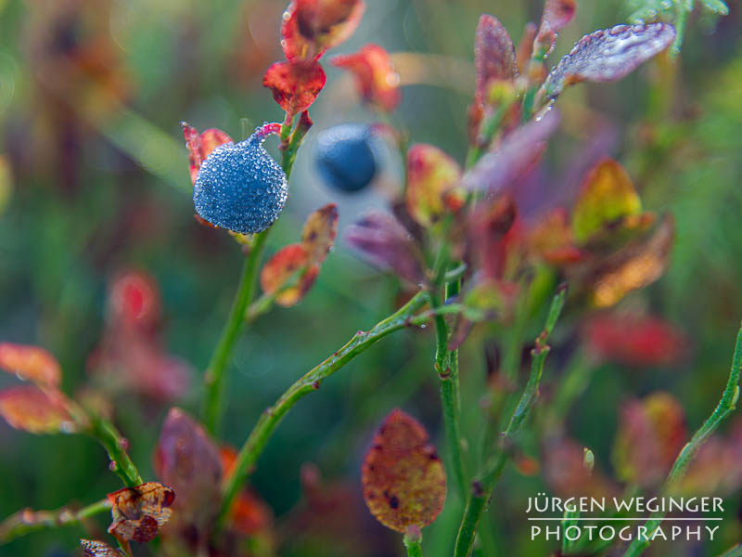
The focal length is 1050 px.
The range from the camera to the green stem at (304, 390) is 9.4 cm.
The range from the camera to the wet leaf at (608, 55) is 8.6 cm.
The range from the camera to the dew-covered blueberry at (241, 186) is 9.0 cm.
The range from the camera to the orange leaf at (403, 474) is 9.9 cm.
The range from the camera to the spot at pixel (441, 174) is 10.7 cm.
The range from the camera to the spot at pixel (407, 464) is 9.9 cm.
